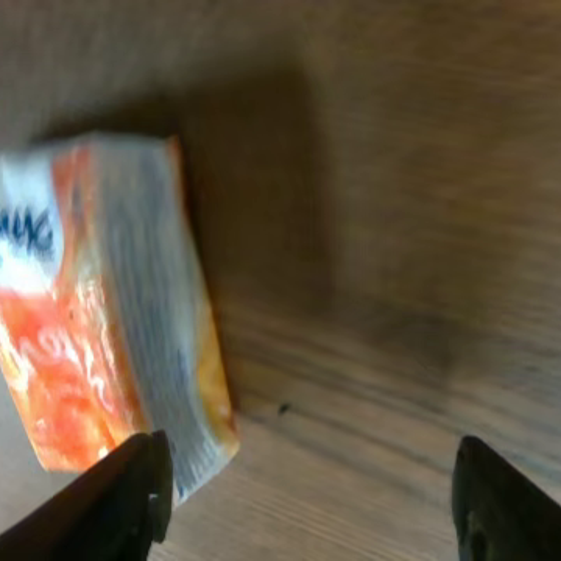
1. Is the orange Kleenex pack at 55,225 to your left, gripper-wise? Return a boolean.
true
